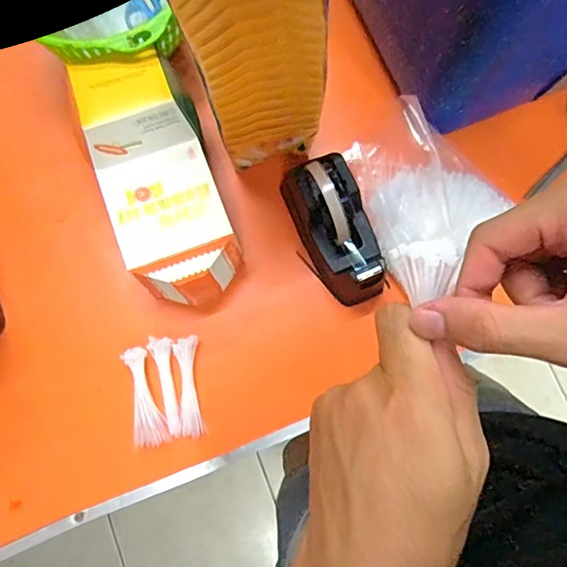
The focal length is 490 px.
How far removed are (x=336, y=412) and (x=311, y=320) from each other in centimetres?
33.2

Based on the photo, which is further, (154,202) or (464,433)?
(154,202)

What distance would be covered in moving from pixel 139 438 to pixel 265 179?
309 millimetres

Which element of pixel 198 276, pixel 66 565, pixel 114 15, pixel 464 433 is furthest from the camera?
pixel 66 565

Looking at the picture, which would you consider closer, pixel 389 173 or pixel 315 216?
pixel 315 216

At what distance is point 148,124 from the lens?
474 mm

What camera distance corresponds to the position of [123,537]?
1206 mm

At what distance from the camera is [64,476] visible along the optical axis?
0.519 metres

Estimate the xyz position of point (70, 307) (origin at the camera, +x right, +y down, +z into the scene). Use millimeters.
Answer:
(-241, 27, 557)

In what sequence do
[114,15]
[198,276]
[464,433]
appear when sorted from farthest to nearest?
1. [114,15]
2. [198,276]
3. [464,433]

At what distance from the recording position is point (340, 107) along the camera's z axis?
0.580m

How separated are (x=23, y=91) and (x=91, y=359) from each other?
1.143ft

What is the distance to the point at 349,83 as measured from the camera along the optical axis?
57.5cm

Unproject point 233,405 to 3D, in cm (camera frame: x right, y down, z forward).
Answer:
(-5.7, 13.9, 56.0)

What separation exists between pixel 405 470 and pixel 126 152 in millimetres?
408

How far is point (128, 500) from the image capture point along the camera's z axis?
0.507 meters

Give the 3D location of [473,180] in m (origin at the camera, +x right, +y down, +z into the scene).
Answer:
(0.207, -0.112, 0.541)

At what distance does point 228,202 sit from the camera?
55.7 cm

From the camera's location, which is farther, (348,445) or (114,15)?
(114,15)

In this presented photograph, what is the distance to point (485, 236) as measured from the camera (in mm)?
201

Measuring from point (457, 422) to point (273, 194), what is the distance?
39.7cm

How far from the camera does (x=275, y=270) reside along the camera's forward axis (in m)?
0.544

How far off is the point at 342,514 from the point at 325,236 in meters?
0.334
